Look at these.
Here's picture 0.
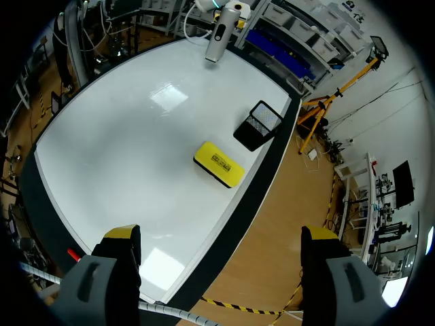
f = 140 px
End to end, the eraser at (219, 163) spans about 112 millimetres.
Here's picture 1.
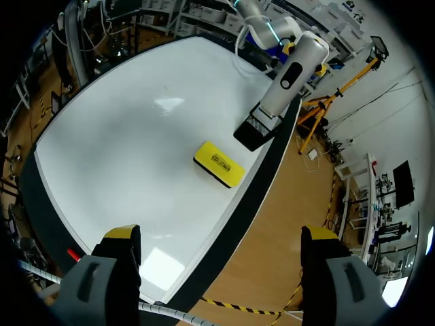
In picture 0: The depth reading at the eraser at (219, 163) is 301 millimetres.
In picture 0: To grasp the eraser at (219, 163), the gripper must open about 54 millimetres.
